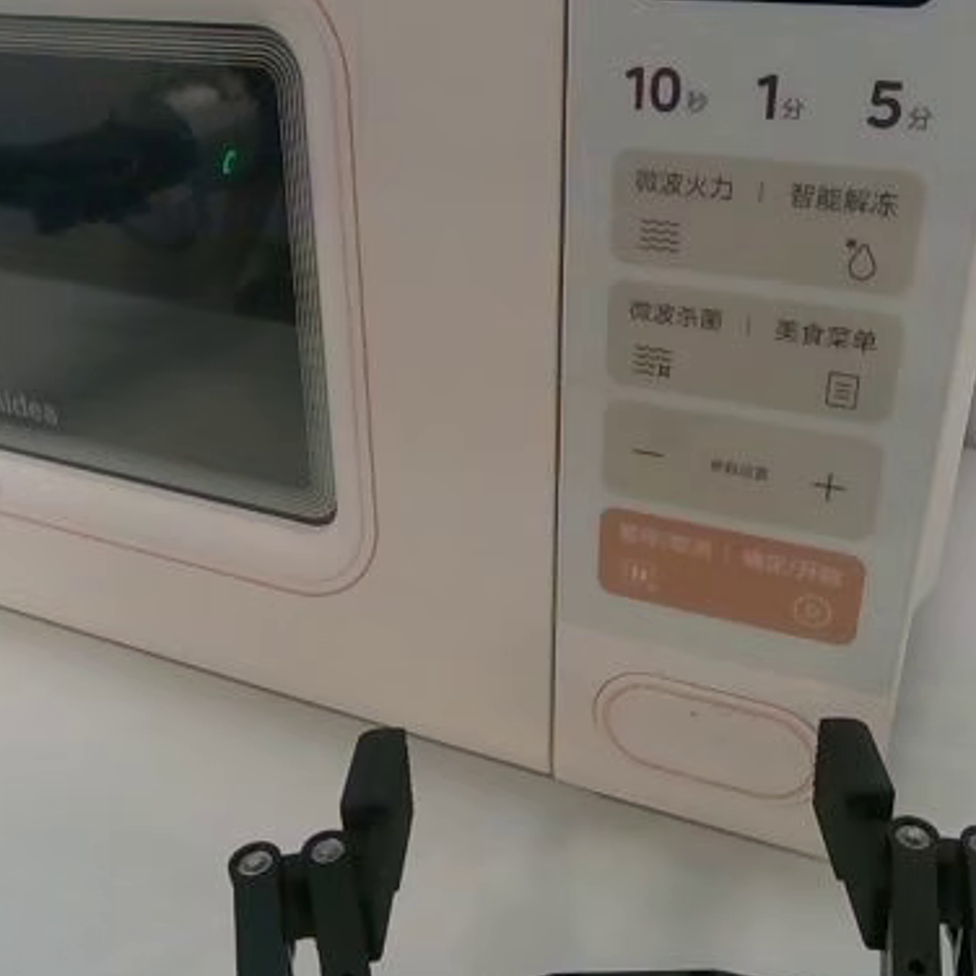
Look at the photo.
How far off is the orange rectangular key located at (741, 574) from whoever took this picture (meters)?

0.224 m

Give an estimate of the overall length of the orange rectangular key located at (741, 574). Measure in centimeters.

5.8 cm

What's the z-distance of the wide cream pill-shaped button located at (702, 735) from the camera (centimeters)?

24.6 cm

